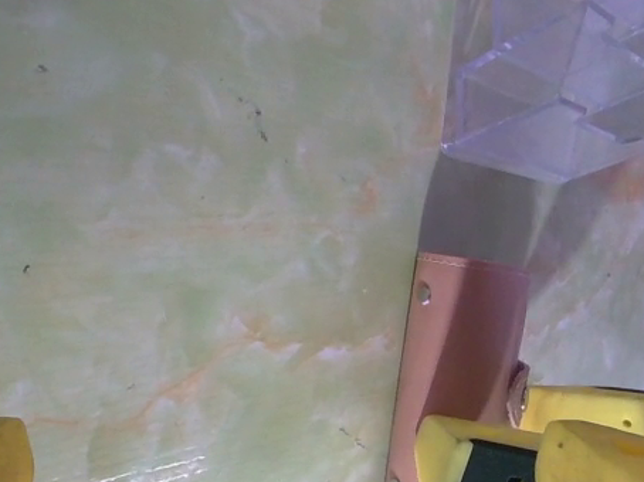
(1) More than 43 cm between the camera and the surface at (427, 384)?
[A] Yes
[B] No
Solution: [B]
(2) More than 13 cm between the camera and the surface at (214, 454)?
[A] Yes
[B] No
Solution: [A]
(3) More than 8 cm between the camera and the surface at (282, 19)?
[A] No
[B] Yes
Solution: [B]
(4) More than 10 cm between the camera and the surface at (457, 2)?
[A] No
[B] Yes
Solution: [B]
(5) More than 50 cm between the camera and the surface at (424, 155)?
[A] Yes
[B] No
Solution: [B]
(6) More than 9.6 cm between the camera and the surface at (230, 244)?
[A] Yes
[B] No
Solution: [A]
